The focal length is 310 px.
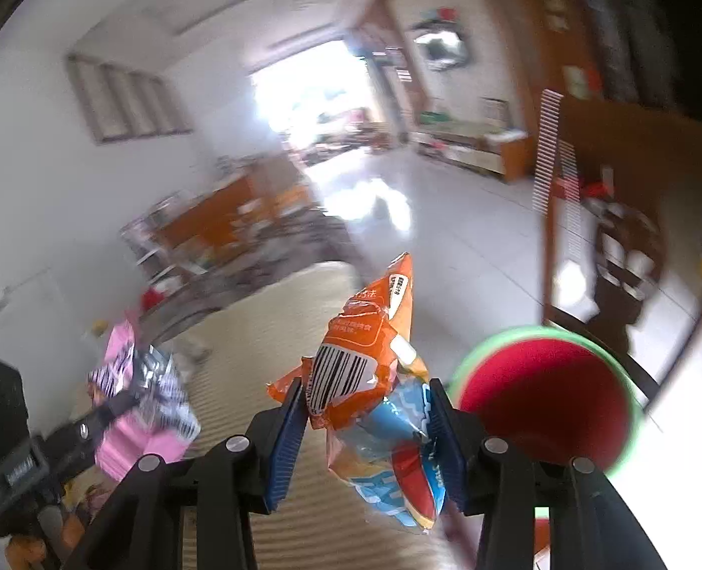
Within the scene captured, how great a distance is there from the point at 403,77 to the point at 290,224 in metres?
4.184

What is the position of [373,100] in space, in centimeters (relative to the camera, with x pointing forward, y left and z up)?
(464.0, -35.3, 321.1)

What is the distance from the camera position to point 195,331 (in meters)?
0.599

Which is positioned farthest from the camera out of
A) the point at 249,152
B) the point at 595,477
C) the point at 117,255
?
the point at 249,152

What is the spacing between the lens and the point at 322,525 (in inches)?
8.19

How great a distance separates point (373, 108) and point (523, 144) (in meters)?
3.341

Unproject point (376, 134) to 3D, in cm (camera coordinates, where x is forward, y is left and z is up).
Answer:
(488.5, -41.7, 263.2)

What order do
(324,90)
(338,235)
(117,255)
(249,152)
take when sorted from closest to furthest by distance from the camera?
(338,235) → (117,255) → (249,152) → (324,90)

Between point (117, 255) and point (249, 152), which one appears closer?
point (117, 255)

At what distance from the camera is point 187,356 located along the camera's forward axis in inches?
20.75

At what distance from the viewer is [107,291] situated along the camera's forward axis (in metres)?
0.972

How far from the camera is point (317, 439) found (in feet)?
0.944

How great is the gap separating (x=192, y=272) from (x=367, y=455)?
3.348ft

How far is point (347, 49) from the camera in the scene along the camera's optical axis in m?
4.267

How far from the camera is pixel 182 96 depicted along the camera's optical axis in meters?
2.718

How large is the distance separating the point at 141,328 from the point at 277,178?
299.1 centimetres

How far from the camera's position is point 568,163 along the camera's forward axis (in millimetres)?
427

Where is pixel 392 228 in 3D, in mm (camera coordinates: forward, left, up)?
(2418, -325, 453)

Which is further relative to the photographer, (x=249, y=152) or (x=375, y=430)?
(x=249, y=152)

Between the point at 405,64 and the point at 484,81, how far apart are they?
169.9 cm

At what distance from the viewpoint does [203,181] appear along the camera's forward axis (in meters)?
2.682

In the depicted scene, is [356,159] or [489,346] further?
[356,159]

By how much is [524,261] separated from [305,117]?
4631mm
